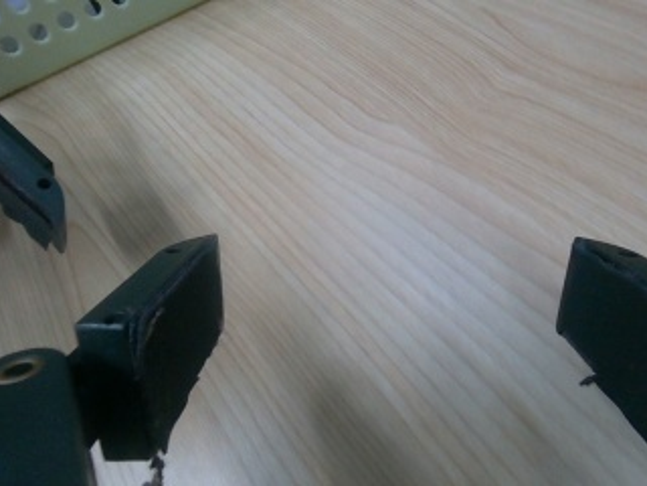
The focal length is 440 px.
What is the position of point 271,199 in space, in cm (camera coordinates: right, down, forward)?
(-2.0, -1.7, 17.4)

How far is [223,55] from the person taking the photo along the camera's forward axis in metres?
0.236

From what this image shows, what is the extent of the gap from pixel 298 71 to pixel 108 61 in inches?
4.40

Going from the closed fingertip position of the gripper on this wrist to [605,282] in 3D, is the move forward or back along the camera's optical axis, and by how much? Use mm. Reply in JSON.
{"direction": "back", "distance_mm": 32}

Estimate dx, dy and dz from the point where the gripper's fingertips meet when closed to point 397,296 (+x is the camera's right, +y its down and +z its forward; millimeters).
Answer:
(9, 11, 31)

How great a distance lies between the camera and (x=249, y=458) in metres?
0.122

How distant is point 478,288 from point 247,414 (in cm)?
8.1

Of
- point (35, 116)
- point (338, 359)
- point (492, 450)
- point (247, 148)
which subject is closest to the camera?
point (492, 450)

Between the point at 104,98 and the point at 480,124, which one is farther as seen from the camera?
the point at 104,98

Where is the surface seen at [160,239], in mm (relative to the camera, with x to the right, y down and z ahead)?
(-62, -1, 171)

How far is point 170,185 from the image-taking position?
0.187 metres

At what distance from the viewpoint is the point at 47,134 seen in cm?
21.8

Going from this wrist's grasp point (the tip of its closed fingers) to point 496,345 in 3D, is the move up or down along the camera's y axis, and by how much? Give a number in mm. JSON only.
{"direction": "down", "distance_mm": 24}

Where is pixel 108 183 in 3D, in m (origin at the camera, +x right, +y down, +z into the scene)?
(-0.092, -0.026, 0.193)

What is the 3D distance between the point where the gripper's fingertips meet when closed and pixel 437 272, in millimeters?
41

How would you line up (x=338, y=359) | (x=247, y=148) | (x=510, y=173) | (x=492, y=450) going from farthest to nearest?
1. (x=247, y=148)
2. (x=510, y=173)
3. (x=338, y=359)
4. (x=492, y=450)

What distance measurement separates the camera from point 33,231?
13.3cm

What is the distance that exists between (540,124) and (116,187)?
180mm

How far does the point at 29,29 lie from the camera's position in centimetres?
22.9

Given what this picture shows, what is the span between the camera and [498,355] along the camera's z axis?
12.7cm

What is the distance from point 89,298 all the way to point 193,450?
69 mm

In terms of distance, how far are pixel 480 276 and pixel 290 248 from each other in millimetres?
67

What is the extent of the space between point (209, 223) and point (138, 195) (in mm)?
37

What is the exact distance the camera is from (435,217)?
15.8 cm

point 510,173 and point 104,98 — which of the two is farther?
point 104,98

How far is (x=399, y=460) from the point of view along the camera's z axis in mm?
116

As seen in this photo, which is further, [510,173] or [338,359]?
[510,173]
